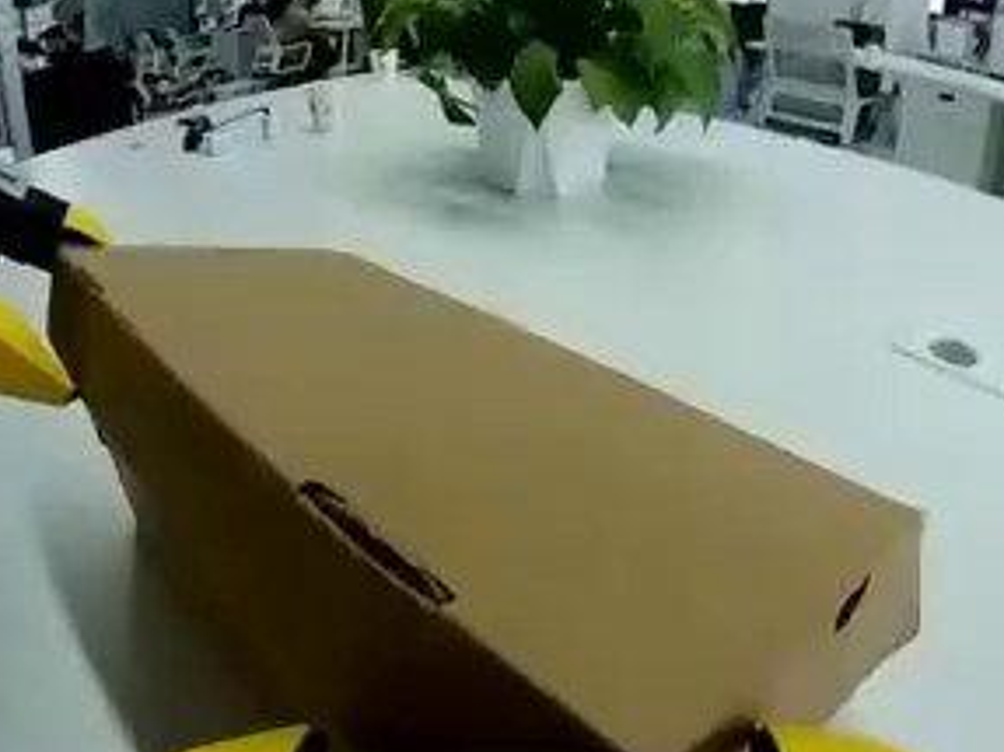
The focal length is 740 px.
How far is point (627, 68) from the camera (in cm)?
63.5
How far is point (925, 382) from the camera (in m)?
0.438
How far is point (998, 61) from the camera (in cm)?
408.1
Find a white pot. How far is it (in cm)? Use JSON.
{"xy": [554, 162], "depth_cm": 72.6}
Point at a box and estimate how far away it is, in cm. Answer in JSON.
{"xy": [533, 750], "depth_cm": 9.0}
